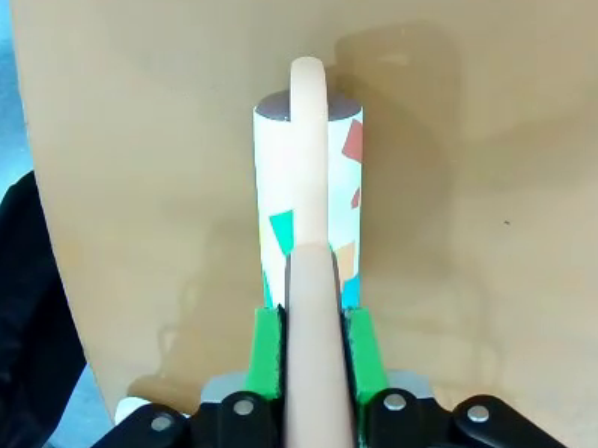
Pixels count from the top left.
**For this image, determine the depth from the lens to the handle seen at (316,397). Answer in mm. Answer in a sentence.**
The distance between the lens and the handle seen at (316,397) is 110 millimeters.

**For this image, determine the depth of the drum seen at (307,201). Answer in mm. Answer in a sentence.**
The distance between the lens and the drum seen at (307,201) is 165 millimeters.

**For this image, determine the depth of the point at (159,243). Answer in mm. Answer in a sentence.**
The distance between the lens and the point at (159,243) is 322 millimeters.

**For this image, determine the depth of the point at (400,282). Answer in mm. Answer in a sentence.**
The distance between the lens and the point at (400,282) is 272 millimeters.

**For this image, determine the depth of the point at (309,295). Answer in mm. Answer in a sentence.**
The distance between the lens and the point at (309,295) is 140 millimeters.

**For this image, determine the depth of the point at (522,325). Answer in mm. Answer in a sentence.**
The distance between the lens and the point at (522,325) is 256 millimeters.

